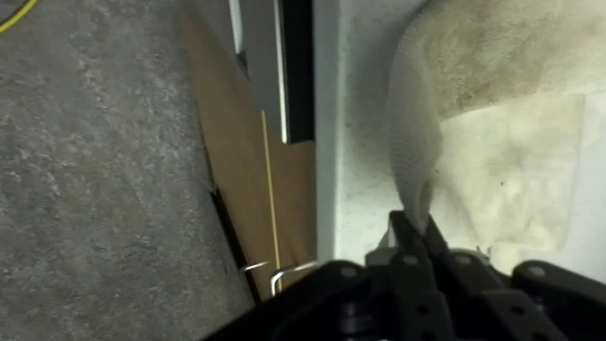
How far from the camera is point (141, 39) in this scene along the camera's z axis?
100.9cm

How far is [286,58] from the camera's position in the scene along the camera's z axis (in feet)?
0.761

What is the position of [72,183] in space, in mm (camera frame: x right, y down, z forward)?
(-571, 33, 1142)

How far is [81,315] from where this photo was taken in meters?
1.394

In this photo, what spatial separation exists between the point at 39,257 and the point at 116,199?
0.261 metres

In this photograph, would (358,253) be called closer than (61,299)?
Yes

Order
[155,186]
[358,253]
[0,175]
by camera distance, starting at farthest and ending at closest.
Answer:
[155,186]
[0,175]
[358,253]

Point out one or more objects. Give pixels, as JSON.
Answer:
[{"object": "towel", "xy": [512, 169]}]

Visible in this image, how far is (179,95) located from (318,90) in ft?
3.137

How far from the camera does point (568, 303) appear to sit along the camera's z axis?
0.106 meters

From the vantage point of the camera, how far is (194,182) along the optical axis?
1.273 meters

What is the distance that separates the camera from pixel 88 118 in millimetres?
1066

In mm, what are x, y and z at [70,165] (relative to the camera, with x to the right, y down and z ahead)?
(-563, -11, 1115)

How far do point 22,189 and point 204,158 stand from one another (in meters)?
0.431

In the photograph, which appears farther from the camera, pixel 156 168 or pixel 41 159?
pixel 156 168

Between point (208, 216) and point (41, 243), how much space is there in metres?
0.432

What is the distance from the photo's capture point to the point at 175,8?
1.002 meters

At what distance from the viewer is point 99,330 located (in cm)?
146.3
